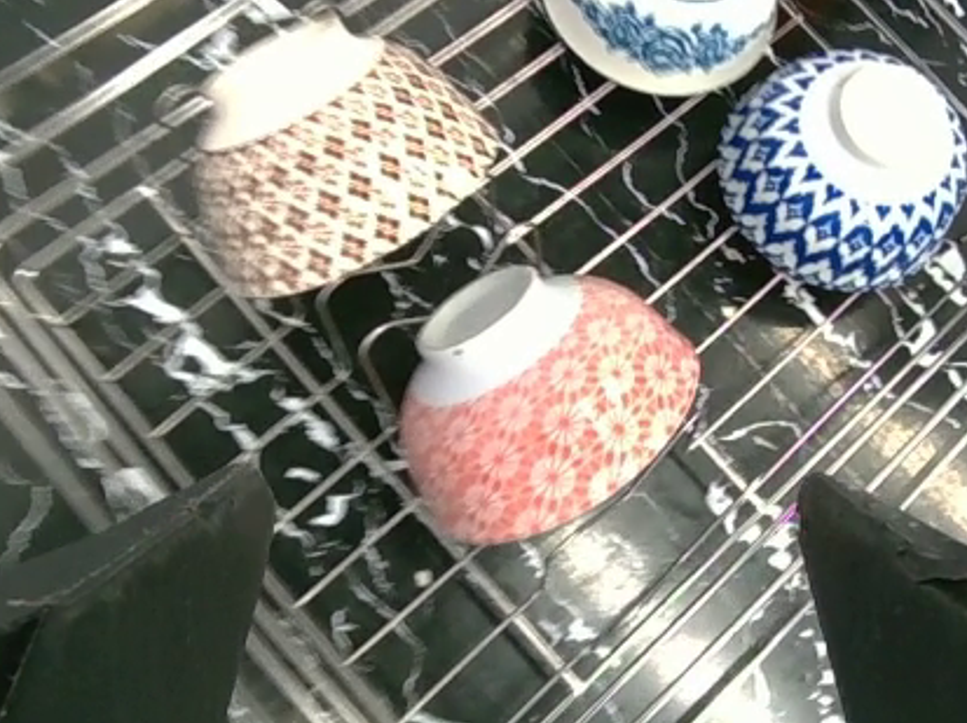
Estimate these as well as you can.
Q: Looking at this image, is the gripper to the left of the dish rack at pixel (502,691)?
A: no
Q: Would the fingertips overshoot the dish rack at pixel (502,691) if the gripper advanced 200 mm?
A: yes
Q: To land on the pink-red flower-patterned bowl at pixel (553,387), should the dish rack at pixel (502,691) move up or down on screen?
A: up
